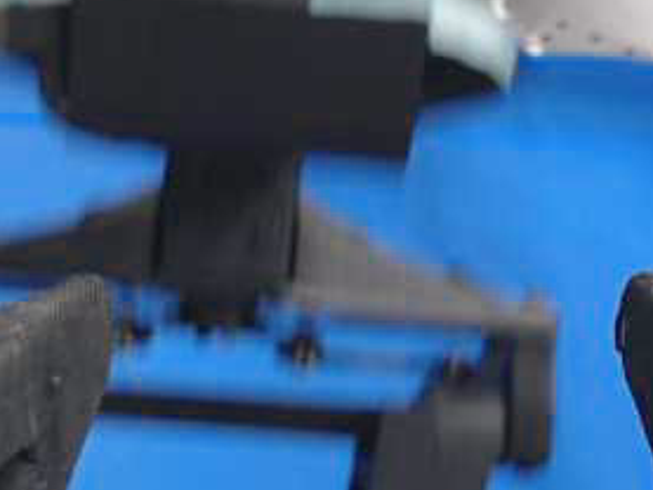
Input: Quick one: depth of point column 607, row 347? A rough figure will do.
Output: 60cm
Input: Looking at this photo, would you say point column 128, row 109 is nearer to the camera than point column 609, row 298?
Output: Yep
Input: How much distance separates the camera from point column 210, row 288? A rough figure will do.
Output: 28cm
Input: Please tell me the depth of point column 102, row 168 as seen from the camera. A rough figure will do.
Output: 65cm
